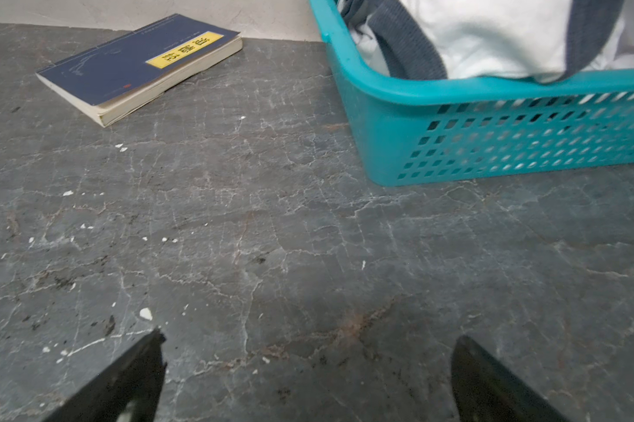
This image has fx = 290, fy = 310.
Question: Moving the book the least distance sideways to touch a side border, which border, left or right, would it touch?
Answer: left

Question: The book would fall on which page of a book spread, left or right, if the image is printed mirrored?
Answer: right

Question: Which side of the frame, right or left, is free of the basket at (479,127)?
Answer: left

